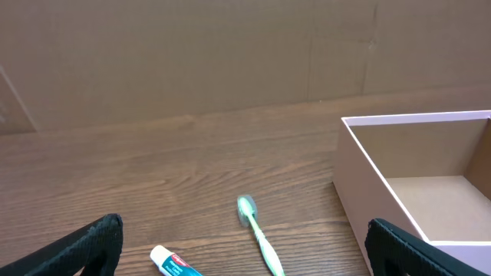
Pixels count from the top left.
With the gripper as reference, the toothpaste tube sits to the left.
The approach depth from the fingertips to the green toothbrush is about 17 centimetres.
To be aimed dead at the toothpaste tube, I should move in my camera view down.
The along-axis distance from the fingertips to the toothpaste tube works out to 10 centimetres.
